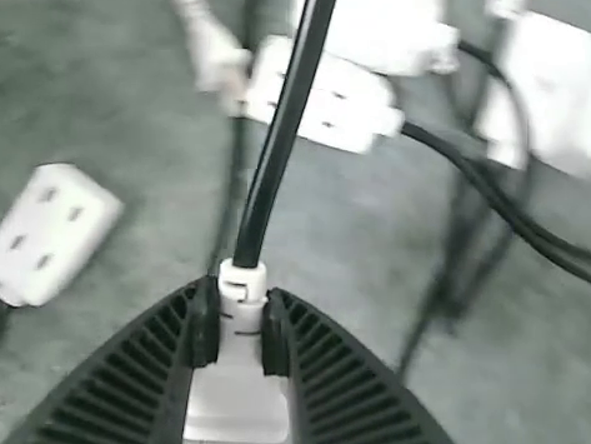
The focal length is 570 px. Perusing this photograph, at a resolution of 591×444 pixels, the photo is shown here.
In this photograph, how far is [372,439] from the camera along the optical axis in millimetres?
88

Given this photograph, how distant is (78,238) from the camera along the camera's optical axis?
21.5 centimetres

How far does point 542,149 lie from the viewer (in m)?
0.23

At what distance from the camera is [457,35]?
236 millimetres

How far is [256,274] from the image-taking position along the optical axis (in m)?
0.13

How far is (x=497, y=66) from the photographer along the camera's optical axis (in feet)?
0.77

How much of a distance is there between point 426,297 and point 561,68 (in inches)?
4.05

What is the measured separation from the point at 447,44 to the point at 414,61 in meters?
0.02

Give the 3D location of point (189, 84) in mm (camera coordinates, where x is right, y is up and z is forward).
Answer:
(-44, 56, 229)

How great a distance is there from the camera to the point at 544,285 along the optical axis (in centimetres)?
24.3

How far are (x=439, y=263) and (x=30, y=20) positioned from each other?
19.4cm

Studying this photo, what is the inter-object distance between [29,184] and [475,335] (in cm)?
19.3

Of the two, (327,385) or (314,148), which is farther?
(314,148)

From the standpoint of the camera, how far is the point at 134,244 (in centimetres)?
22.9

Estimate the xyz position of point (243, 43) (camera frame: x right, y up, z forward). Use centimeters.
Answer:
(-2.1, 7.3, 22.9)

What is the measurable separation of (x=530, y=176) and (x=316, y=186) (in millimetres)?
88

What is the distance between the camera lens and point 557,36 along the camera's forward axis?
0.22 m

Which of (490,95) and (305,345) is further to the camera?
(490,95)

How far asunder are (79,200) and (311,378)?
0.14 metres

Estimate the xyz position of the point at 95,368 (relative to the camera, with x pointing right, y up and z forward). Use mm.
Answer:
(-35, -25, 97)

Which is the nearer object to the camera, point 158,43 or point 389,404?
point 389,404
